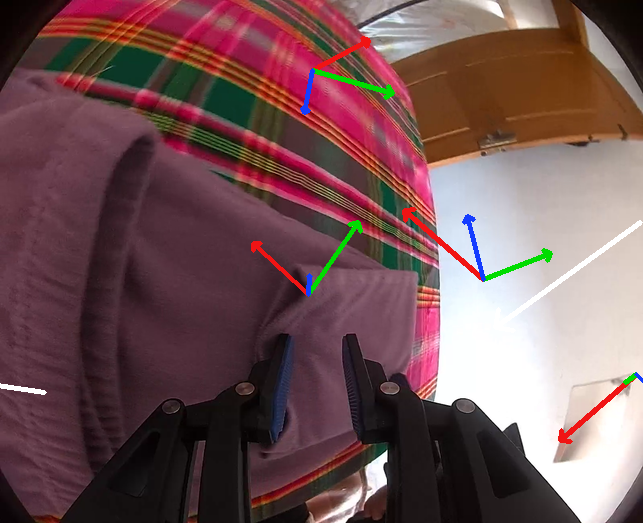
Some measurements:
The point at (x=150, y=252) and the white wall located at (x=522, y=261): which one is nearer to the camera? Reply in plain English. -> It's the point at (x=150, y=252).
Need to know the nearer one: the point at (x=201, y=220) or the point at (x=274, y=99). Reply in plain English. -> The point at (x=201, y=220) is nearer.
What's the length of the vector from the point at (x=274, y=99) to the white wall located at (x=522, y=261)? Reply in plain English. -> Around 1170 mm, point to point.
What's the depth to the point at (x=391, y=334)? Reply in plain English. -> The depth is 201 mm.
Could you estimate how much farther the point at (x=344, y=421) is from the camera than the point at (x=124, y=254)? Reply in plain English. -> The point at (x=344, y=421) is 89 mm farther back.
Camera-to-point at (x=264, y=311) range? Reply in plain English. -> It's roughly 127 mm from the lens.
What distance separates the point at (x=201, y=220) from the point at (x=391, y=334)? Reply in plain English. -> 169 mm or so.
